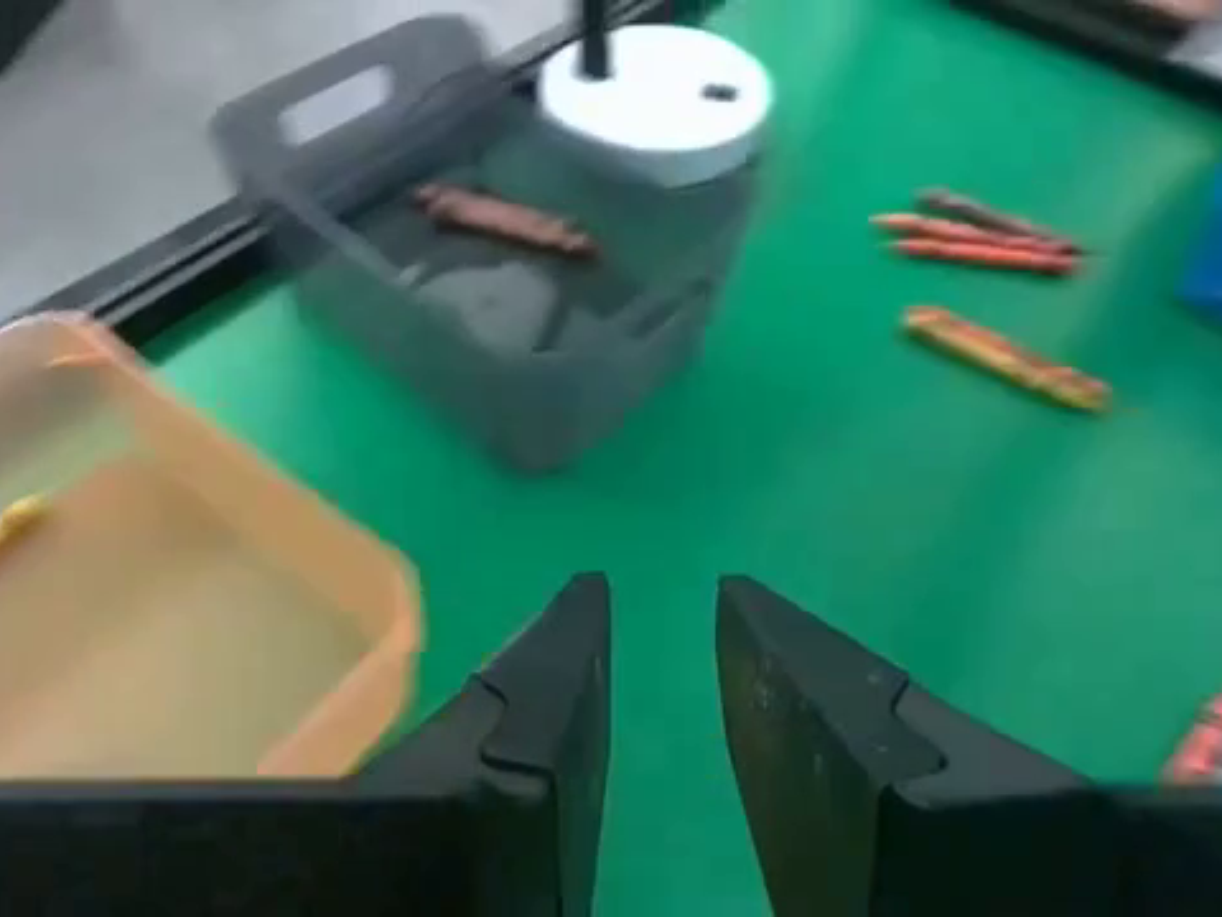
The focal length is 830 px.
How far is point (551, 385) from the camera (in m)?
0.29
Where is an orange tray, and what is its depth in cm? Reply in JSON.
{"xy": [72, 587], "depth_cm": 29.9}
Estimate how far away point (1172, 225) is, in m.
0.45
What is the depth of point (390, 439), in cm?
34.5
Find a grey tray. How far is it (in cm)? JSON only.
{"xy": [495, 230], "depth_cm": 41.3}
